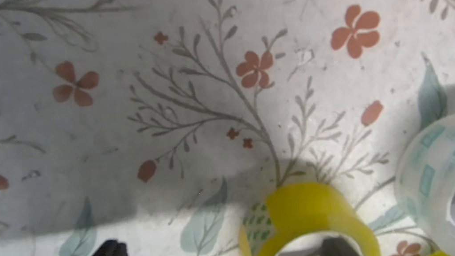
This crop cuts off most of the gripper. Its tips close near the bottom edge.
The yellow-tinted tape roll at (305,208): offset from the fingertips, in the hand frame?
2.9 cm to the right, 0.6 cm up, 1.2 cm forward
